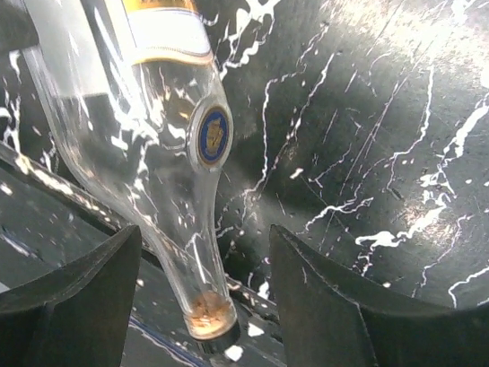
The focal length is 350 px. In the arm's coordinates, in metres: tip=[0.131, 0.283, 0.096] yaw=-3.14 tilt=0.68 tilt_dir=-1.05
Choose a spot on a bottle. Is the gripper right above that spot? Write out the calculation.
Bottle: pixel (124, 71)
Where the gripper would land: (254, 185)
Error right in the picture ≈ -0.036 m
Error up in the picture ≈ 0.066 m
Picture right, in the arm's axes = (cos(yaw), sin(yaw)) = (cos(-3.14), sin(-3.14)) = (-1.000, -0.002)
Picture up, in the arm's axes = (-sin(yaw), cos(yaw)) = (0.002, -1.000)
Move = error right · picture right + error up · picture up = -0.036 · (-1.000, -0.002) + 0.066 · (0.002, -1.000) = (0.036, -0.066) m
Goal = tip + move = (0.131, 0.283) + (0.036, -0.066) = (0.167, 0.217) m
Length of the move = √(0.036² + (-0.066)²) = 0.075 m
Lined up (within 0.02 m)? 0.075 ≥ 0.02, so no
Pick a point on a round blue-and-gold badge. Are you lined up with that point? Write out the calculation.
Round blue-and-gold badge: pixel (213, 126)
Where the gripper would land: (254, 185)
Error right in the picture ≈ -0.005 m
Error up in the picture ≈ 0.043 m
Picture right, in the arm's axes = (cos(yaw), sin(yaw)) = (cos(-3.14), sin(-3.14)) = (-1.000, -0.002)
Picture up, in the arm's axes = (-sin(yaw), cos(yaw)) = (0.002, -1.000)
Move = error right · picture right + error up · picture up = -0.005 · (-1.000, -0.002) + 0.043 · (0.002, -1.000) = (0.005, -0.043) m
Goal = tip + move = (0.131, 0.283) + (0.005, -0.043) = (0.136, 0.240) m
Length of the move = √(0.005² + (-0.043)²) = 0.043 m
Lined up (within 0.02 m)? 0.043 ≥ 0.02, so no
